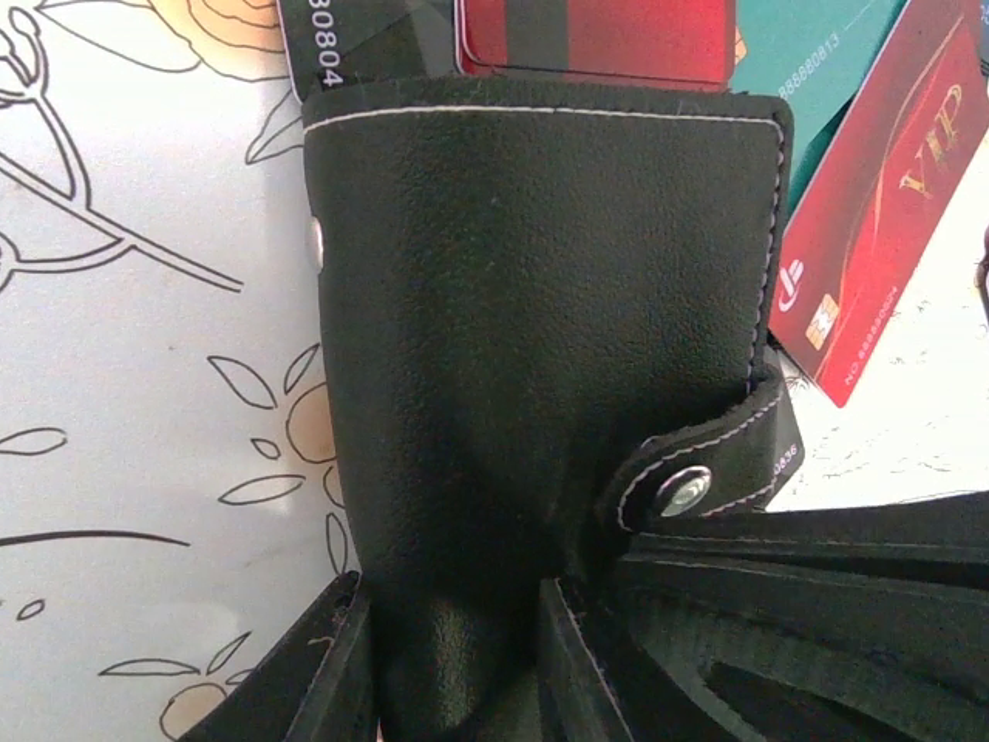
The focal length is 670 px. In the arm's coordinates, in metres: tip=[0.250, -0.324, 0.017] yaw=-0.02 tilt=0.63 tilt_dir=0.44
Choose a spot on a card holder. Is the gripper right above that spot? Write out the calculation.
Card holder: pixel (547, 215)
Spot straight below the gripper: (460, 610)
Offset right in the picture ≈ 0.005 m
Offset up in the picture ≈ 0.054 m
Picture right, in the arm's axes = (cos(yaw), sin(yaw)) = (cos(-0.02), sin(-0.02)) = (1.000, -0.020)
Picture up, in the arm's axes = (-sin(yaw), cos(yaw)) = (0.020, 1.000)
Move = offset right × picture right + offset up × picture up = 0.005 × (1.000, -0.020) + 0.054 × (0.020, 1.000) = (0.006, 0.054) m
Goal = tip + move = (0.250, -0.324) + (0.006, 0.054) = (0.256, -0.270) m
Length of the move = √(0.006² + 0.054²) = 0.054 m
Lined up (within 0.02 m)? 0.054 ≥ 0.02, so no
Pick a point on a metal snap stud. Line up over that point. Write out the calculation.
Metal snap stud: pixel (683, 490)
Spot straight below the gripper: (460, 610)
Offset right in the picture ≈ 0.033 m
Offset up in the picture ≈ 0.015 m
Picture right, in the arm's axes = (cos(yaw), sin(yaw)) = (cos(-0.02), sin(-0.02)) = (1.000, -0.020)
Picture up, in the arm's axes = (-sin(yaw), cos(yaw)) = (0.020, 1.000)
Move = offset right × picture right + offset up × picture up = 0.033 × (1.000, -0.020) + 0.015 × (0.020, 1.000) = (0.033, 0.014) m
Goal = tip + move = (0.250, -0.324) + (0.033, 0.014) = (0.283, -0.310) m
Length of the move = √(0.033² + 0.014²) = 0.036 m
Already lined up (within 0.02 m)? 0.036 ≥ 0.02, so no
